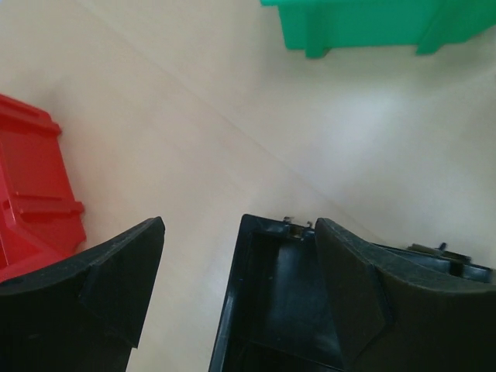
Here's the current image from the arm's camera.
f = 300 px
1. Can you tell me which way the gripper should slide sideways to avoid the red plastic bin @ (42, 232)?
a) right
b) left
a)
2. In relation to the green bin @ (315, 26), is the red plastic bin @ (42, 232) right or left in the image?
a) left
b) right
a)
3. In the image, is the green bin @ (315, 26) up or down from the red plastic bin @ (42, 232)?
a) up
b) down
a)
